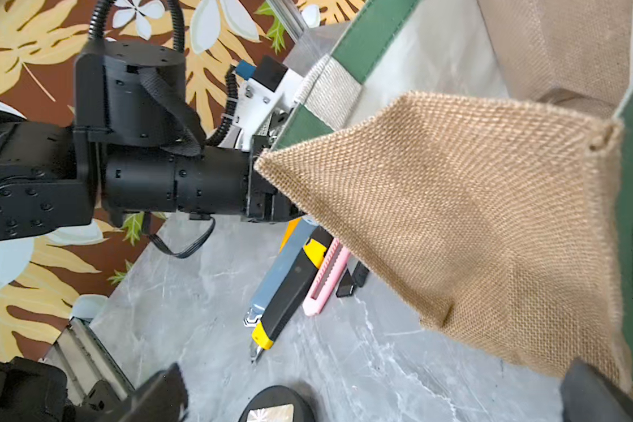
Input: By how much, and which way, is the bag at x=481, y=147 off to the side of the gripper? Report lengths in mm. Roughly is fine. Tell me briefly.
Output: 49 mm to the right, more or less.
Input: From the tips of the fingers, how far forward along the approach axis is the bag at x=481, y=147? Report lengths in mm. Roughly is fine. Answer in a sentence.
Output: The bag at x=481, y=147 is 88 mm ahead.
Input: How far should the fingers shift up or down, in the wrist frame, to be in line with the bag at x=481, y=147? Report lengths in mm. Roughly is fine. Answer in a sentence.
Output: Nudge it 24 mm up.
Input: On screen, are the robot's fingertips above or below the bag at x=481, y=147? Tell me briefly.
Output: In the image, the robot's fingertips are below the bag at x=481, y=147.
